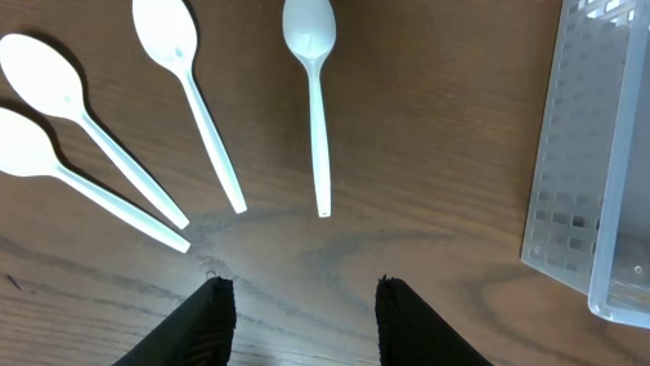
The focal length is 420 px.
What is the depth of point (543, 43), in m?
0.311
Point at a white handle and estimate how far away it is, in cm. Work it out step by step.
Pixel: (133, 170)
Edge pixels: (81, 120), (186, 225)
Size in the image = √((186 - 81)² + (225 - 120)²) = 148 px
True size ≈ 10.0 cm
Distance from the camera = focal length × true size / size in the image = 420 × 10.0 / 148 = 28.4 cm
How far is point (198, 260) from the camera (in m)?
0.287
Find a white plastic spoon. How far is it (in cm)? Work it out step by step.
Pixel: (44, 79)
Edge pixels: (3, 37), (188, 222)
Size in the image = √((188 - 3)² + (222 - 37)²) = 262 px
True size ≈ 17.3 cm
Distance from the camera = focal length × true size / size in the image = 420 × 17.3 / 262 = 27.7 cm
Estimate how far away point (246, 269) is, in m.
0.289
